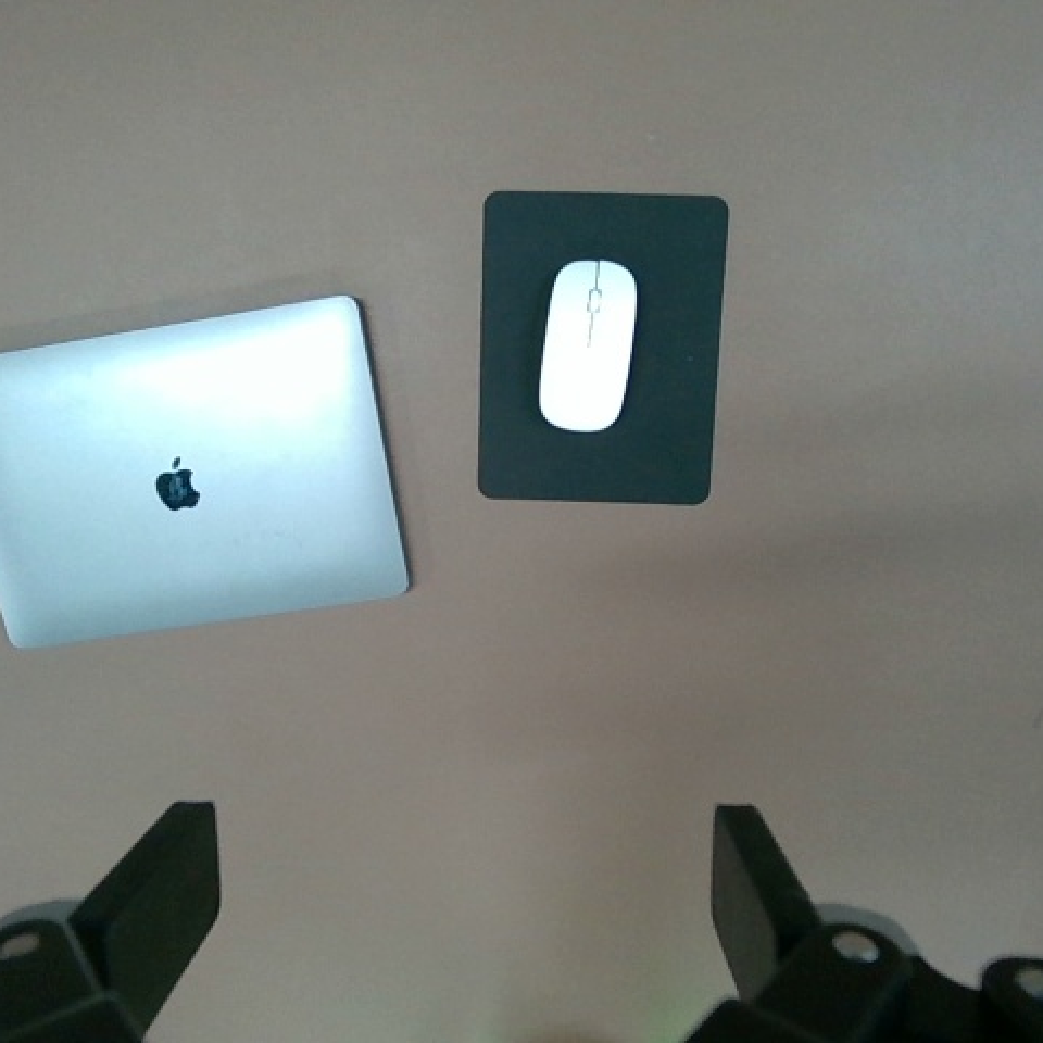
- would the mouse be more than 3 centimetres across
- Yes
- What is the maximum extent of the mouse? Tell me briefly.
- That's around 11.4 centimetres.
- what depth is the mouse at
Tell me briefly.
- I'd estimate 55.6 centimetres.
